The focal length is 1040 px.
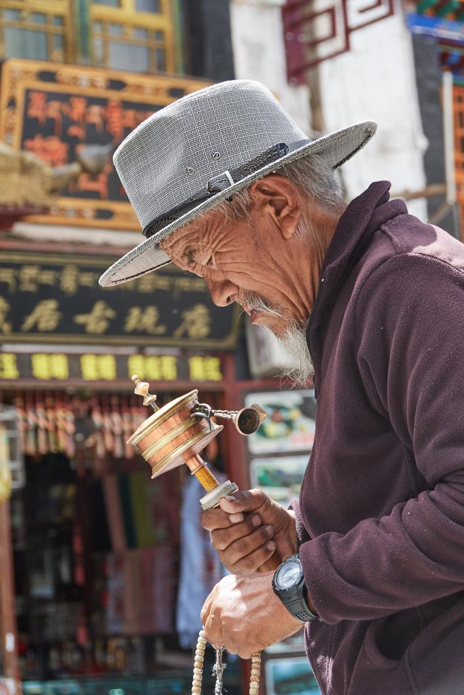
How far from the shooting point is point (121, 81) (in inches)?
249

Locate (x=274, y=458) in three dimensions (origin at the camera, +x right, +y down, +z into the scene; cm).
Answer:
(28, 72, 679)

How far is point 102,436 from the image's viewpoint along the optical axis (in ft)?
21.3

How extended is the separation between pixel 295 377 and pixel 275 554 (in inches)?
14.0

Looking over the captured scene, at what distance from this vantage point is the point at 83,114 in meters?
6.25

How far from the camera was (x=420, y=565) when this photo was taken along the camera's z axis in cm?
146

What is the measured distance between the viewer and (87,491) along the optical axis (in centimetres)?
816

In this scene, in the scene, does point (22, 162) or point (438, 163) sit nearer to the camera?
point (22, 162)

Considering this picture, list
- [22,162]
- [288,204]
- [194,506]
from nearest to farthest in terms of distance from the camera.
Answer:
[288,204] < [22,162] < [194,506]

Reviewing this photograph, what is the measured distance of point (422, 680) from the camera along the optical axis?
1568mm

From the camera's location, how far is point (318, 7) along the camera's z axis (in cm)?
743

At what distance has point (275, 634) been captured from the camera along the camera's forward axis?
1.69 meters

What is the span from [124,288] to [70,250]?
0.41 meters

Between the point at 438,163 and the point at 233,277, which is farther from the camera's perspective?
the point at 438,163

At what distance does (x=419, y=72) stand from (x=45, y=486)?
437cm

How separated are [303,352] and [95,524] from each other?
6.41m

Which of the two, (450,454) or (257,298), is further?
(257,298)

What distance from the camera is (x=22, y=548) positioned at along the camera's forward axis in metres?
8.25

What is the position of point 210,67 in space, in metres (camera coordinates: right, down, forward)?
(-0.15, -1.88, 7.00)

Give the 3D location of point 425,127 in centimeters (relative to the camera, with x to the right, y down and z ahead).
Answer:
(146, -166, 788)

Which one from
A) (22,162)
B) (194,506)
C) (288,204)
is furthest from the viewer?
(194,506)

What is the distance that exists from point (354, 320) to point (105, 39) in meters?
5.89

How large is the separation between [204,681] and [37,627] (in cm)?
158
